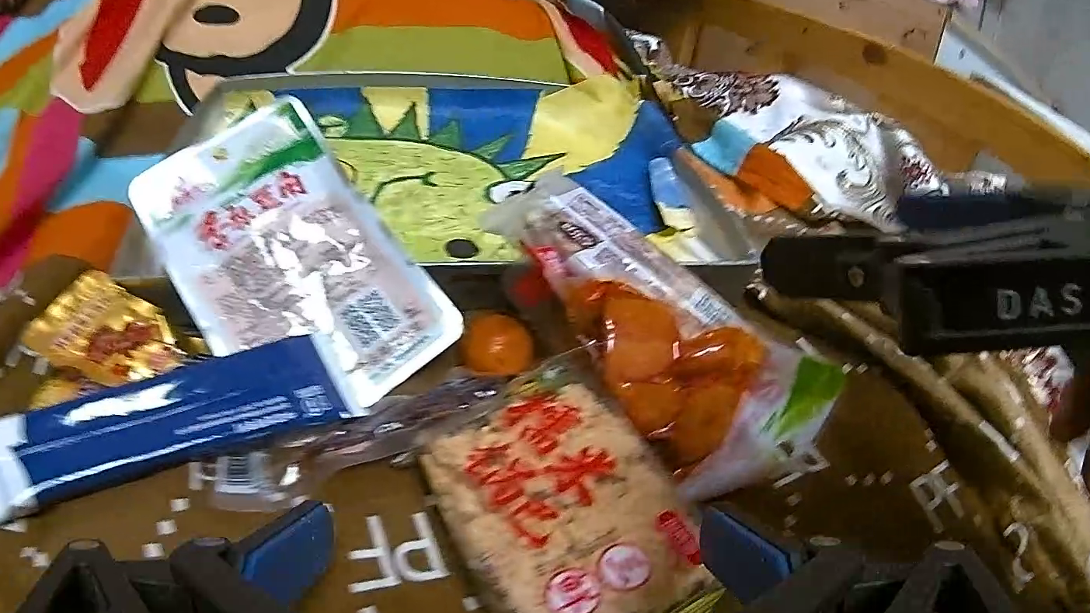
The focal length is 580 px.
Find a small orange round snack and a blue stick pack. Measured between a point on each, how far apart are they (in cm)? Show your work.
Small orange round snack: at (498, 341), depth ≈ 25.2 cm
Blue stick pack: at (148, 425), depth ≈ 17.2 cm
Offset across the image ≈ 12.5 cm
Depth offset = 25.2 - 17.2 = 8.0 cm
Distance = √(offset across the image² + depth offset²) = √(12.5² + 8.0²) = 14.8 cm
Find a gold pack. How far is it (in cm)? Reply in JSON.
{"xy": [98, 332], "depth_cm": 20.3}
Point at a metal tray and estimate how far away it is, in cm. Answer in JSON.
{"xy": [374, 81], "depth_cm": 42.1}
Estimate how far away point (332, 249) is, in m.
0.24
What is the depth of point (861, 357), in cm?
26.0
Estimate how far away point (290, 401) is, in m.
0.21
